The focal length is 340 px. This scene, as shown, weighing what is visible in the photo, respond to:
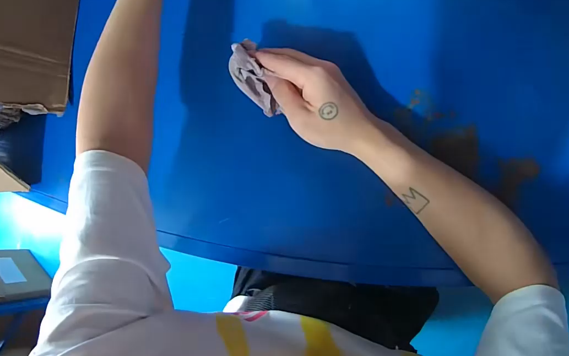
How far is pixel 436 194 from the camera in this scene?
27.7 centimetres

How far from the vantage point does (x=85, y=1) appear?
1.519 feet

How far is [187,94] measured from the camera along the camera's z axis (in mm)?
397

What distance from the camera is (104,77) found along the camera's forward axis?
24.9 centimetres

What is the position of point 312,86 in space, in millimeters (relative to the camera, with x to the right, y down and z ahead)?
(25, -80, 290)

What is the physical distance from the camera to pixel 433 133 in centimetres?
32.9

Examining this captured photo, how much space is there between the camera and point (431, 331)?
0.561 metres

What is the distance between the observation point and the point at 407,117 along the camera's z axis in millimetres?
337

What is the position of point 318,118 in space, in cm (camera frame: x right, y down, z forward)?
(3.0, -5.1, 29.4)

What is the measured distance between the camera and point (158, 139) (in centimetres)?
40.8

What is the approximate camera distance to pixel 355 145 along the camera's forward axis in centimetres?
29.5
